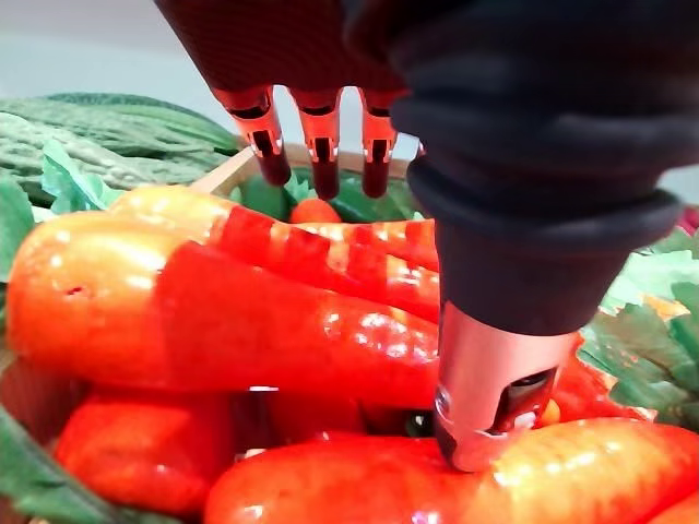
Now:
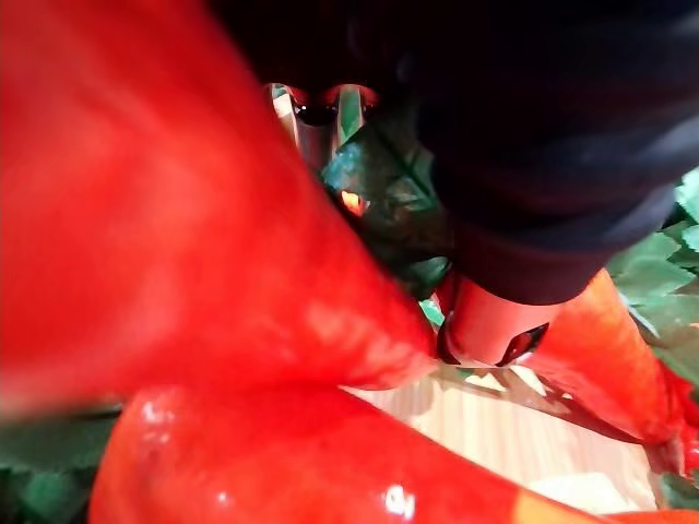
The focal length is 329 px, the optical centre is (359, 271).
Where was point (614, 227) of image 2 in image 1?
moved
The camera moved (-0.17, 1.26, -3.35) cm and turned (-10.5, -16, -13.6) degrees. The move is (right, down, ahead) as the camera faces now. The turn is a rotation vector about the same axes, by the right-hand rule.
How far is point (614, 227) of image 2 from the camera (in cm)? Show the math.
Match in image 1: it moved, so can't triangulate
Depth by eye: about 6.4 cm
